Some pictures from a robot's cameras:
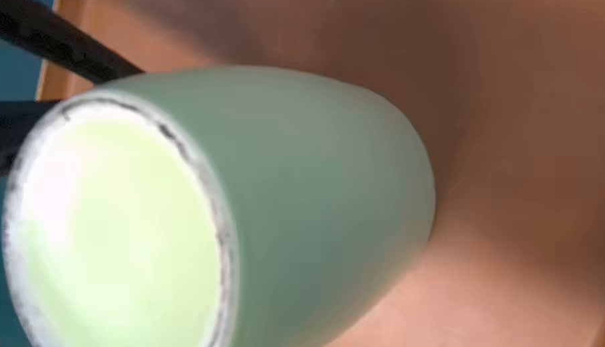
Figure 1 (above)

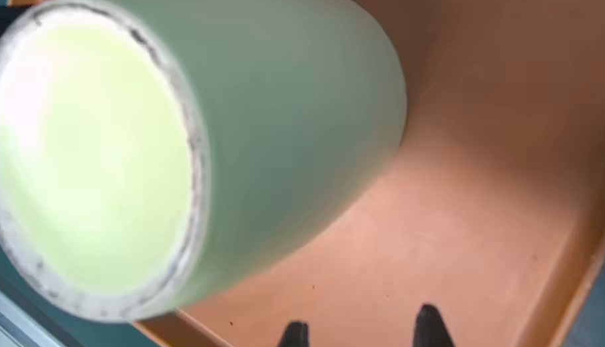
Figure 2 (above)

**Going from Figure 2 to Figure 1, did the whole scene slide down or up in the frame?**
down

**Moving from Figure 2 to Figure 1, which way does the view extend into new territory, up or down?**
up

